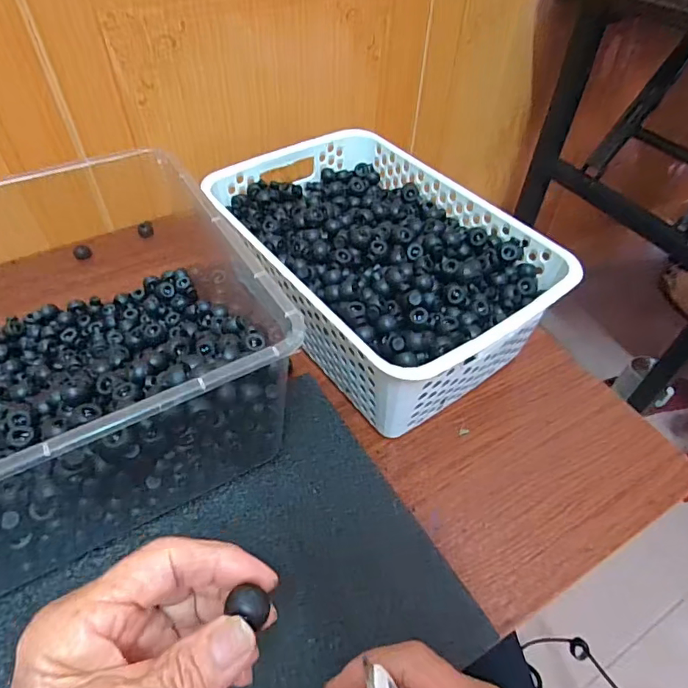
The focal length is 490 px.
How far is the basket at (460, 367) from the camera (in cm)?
46.9
